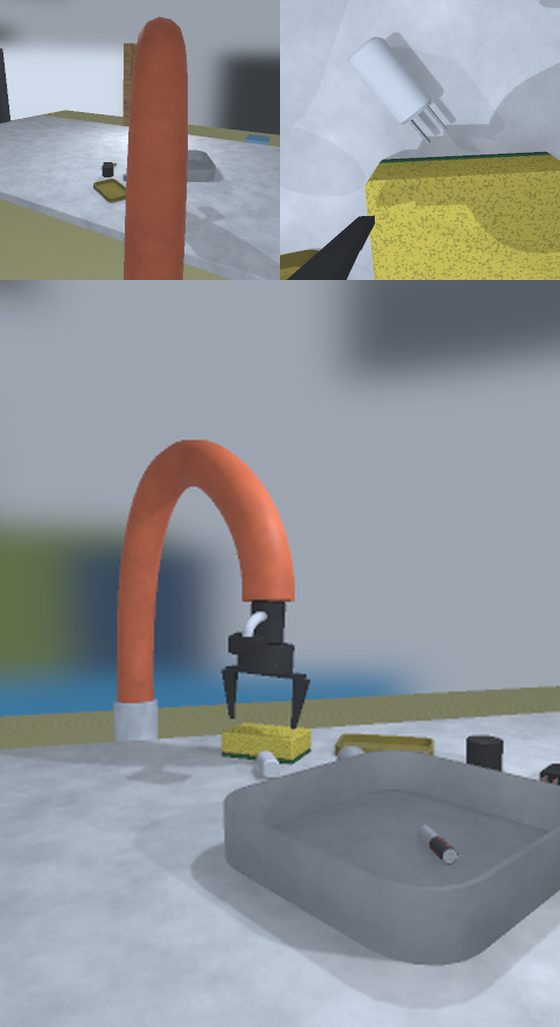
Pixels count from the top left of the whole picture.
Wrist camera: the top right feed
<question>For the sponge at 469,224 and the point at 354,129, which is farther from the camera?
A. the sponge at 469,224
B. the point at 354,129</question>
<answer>B</answer>
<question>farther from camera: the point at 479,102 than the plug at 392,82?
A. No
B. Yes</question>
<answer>B</answer>
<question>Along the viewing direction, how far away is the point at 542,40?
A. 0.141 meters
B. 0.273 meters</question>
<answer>A</answer>
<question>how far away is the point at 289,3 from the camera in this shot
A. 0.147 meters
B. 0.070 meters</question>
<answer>A</answer>
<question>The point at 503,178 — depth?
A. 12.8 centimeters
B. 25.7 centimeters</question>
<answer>A</answer>
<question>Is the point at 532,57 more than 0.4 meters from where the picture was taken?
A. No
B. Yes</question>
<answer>A</answer>
